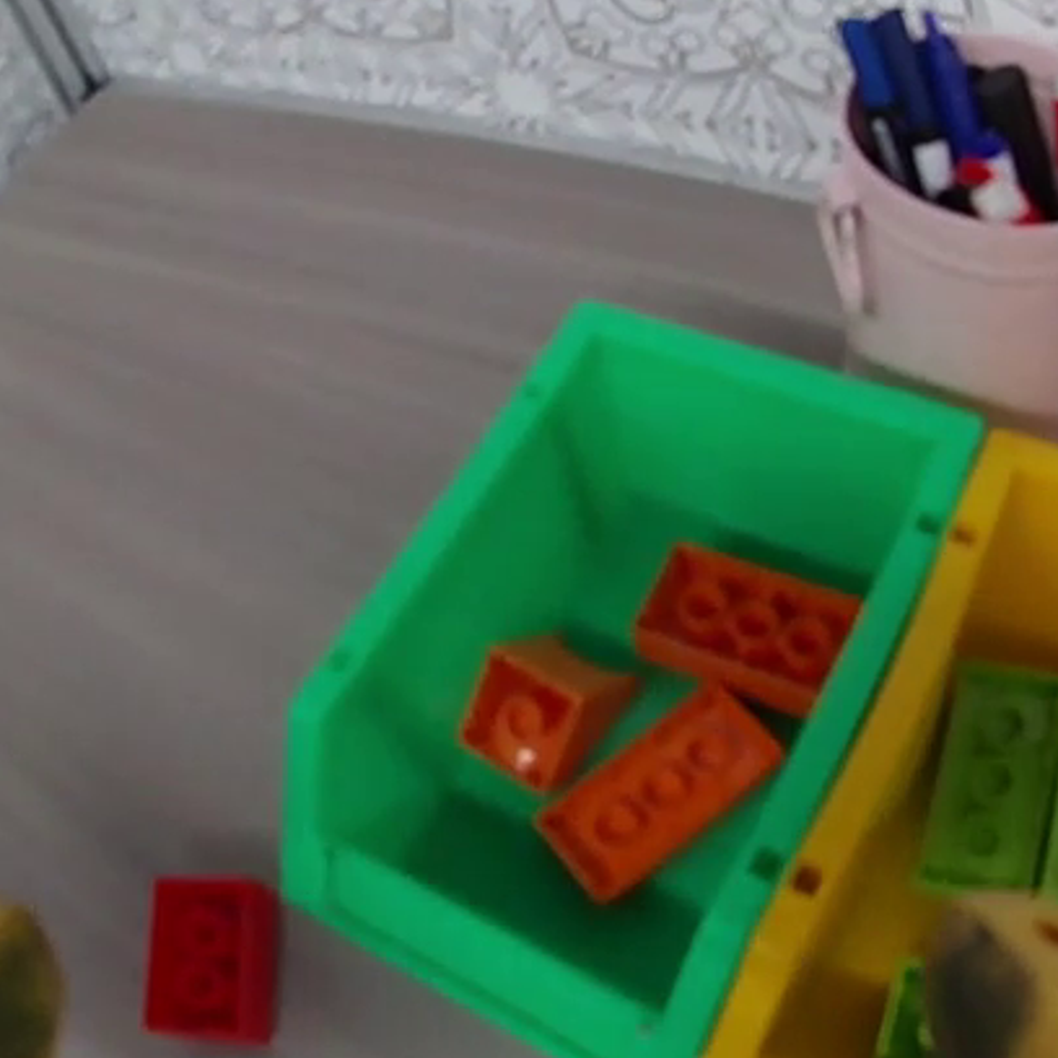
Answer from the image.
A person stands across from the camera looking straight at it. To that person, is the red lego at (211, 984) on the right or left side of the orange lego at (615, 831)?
Right.
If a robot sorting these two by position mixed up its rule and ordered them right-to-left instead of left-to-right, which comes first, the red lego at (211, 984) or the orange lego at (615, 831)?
The orange lego.
